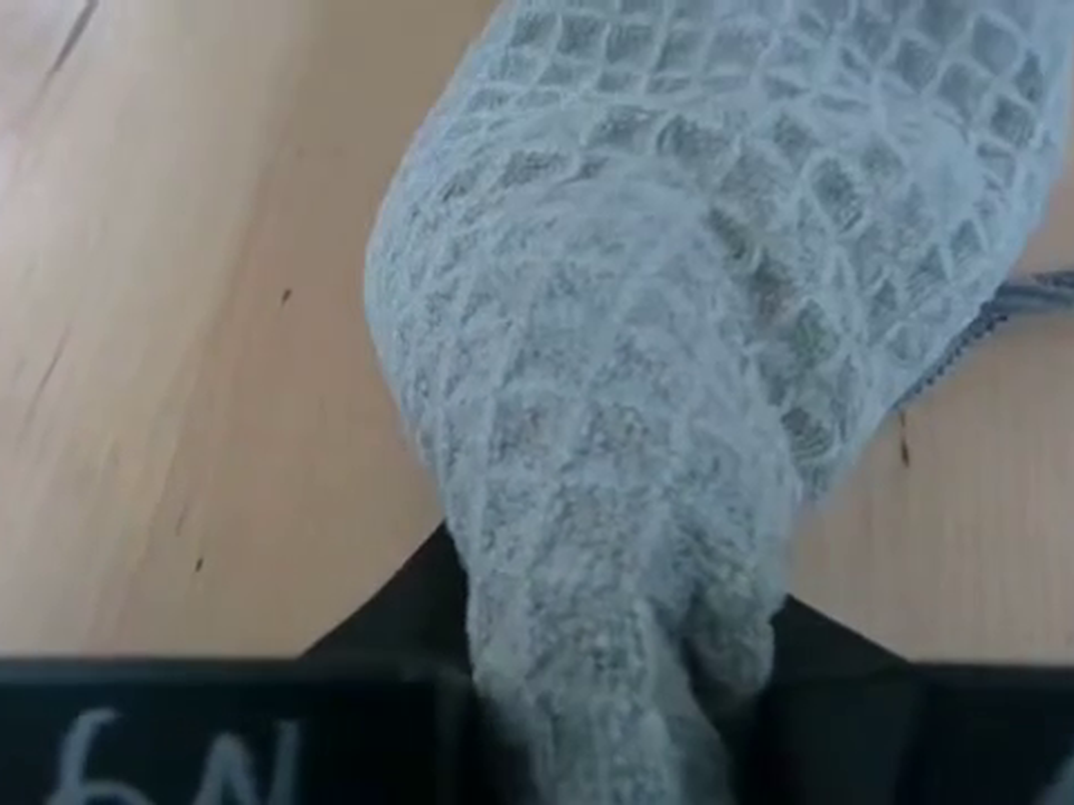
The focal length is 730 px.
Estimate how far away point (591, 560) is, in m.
0.06
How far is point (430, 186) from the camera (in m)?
0.10
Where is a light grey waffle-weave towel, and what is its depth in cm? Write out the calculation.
Pixel: (719, 193)
Opposite edges: (393, 184), (867, 437)
Size in pixels = √((867 − 393)² + (437 − 184)²) = 537 px
True size ≈ 6.7 cm
Depth = focal length × true size ÷ size in pixels = 730 × 6.7 ÷ 537 = 9.1 cm
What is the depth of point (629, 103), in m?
0.09
